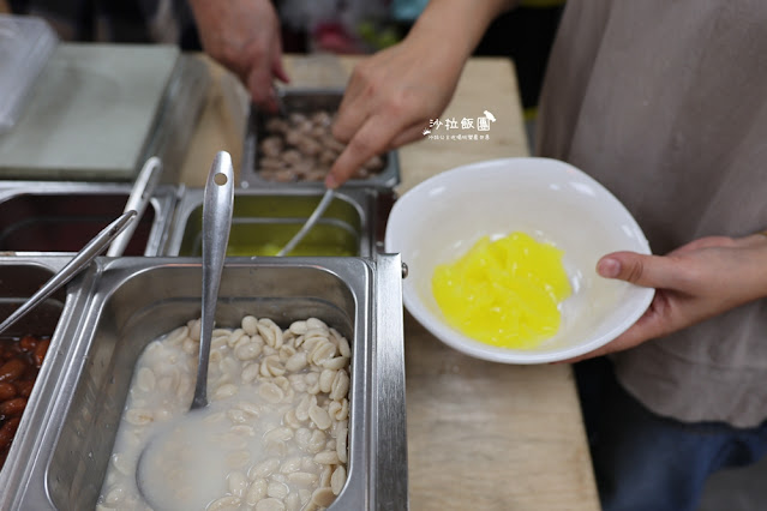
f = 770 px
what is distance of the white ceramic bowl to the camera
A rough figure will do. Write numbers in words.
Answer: sixty centimetres
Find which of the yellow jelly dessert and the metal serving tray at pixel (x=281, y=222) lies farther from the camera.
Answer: the metal serving tray
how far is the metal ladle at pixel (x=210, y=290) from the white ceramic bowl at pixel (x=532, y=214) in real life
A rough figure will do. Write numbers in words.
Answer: twenty-seven centimetres
